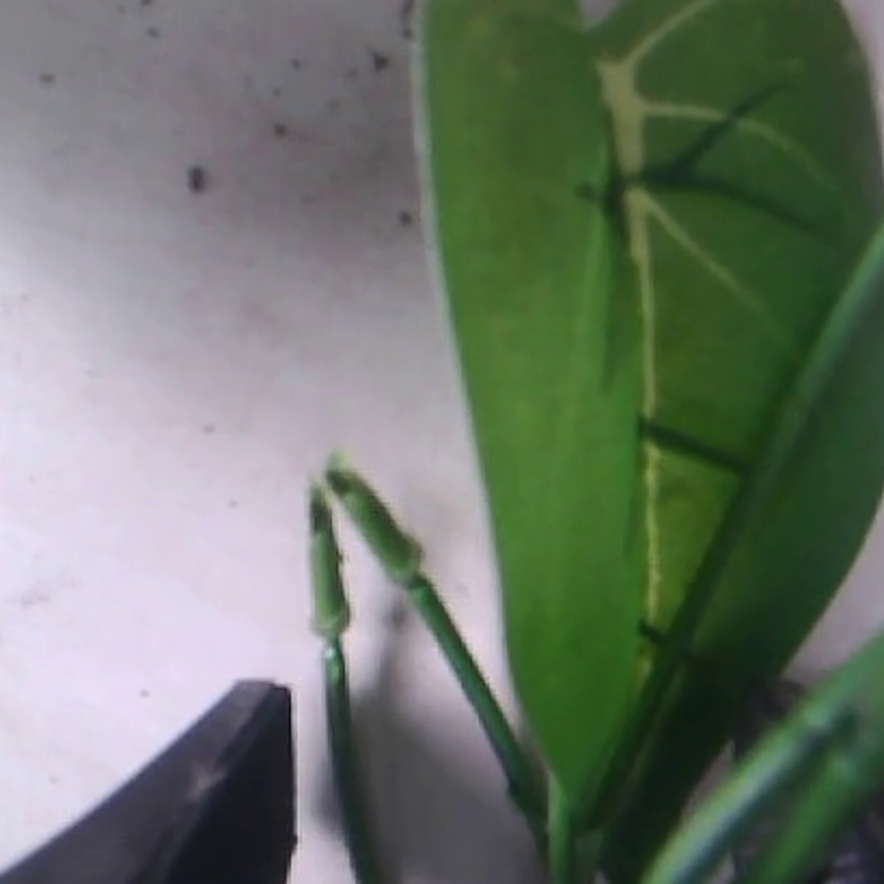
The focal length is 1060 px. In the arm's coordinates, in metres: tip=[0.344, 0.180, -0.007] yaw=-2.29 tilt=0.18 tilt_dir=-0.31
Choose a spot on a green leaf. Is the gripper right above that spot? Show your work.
Green leaf: pixel (514, 119)
Where the gripper would land: (524, 710)
Error right in the picture ≈ -0.002 m
Error up in the picture ≈ 0.067 m
Picture right, in the arm's axes = (cos(yaw), sin(yaw)) = (cos(-2.29), sin(-2.29)) = (-0.659, -0.752)
Picture up, in the arm's axes = (-sin(yaw), cos(yaw)) = (0.752, -0.659)
Move = error right × picture right + error up × picture up = -0.002 × (-0.659, -0.752) + 0.067 × (0.752, -0.659) = (0.052, -0.043) m
New position = tip + move = (0.344, 0.180) + (0.052, -0.043) = (0.396, 0.137) m
Length of the move = √(0.052² + (-0.043)²) = 0.067 m
Lined up (within 0.02 m)? 0.067 ≥ 0.02, so no
